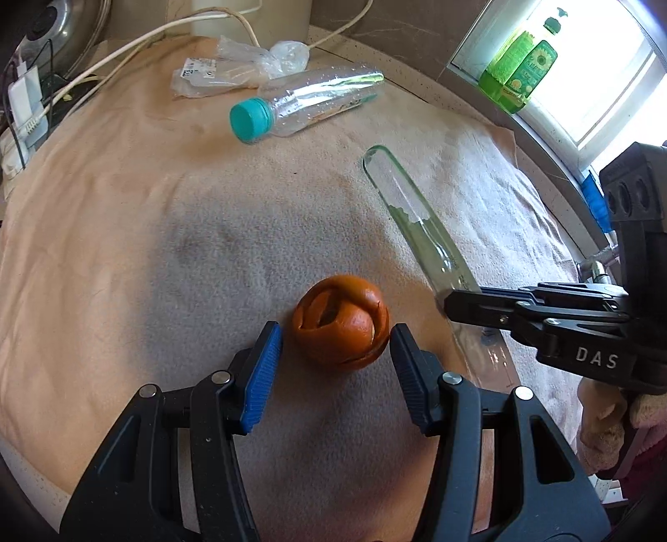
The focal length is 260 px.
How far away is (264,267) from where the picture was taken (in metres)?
0.140

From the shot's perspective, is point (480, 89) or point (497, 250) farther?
point (480, 89)

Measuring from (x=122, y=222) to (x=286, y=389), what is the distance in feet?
0.463

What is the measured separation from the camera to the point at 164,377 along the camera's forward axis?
96 millimetres

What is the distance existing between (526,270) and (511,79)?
35.3cm

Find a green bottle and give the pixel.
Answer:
(521, 67)

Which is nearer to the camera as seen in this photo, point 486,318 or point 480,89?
point 486,318

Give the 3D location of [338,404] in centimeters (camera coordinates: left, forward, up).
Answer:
(-0.2, 11.6, -7.0)

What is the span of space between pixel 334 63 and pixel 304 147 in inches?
11.84

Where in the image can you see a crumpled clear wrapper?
[234, 67]

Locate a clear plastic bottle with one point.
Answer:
(300, 104)

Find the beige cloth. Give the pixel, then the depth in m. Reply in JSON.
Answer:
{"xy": [125, 234], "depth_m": 0.118}

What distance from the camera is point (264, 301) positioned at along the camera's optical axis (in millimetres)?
132

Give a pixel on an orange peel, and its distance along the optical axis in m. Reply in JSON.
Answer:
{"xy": [340, 322], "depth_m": 0.103}

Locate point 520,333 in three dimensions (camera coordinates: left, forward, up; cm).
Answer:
(-8.3, 9.0, -3.1)

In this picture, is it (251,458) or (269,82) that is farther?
(269,82)

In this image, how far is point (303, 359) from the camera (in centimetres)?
12.4

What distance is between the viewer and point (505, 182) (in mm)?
276

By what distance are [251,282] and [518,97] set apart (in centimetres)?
51.7

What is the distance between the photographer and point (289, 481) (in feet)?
0.296

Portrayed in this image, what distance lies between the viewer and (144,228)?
12.4cm

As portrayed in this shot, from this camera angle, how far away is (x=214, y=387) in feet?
0.212
